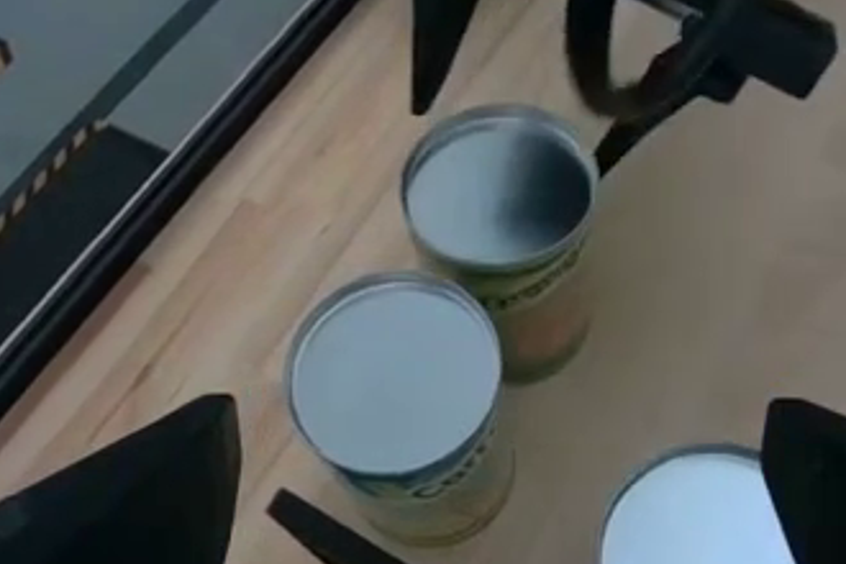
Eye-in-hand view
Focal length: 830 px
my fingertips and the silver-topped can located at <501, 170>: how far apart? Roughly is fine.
19 cm.
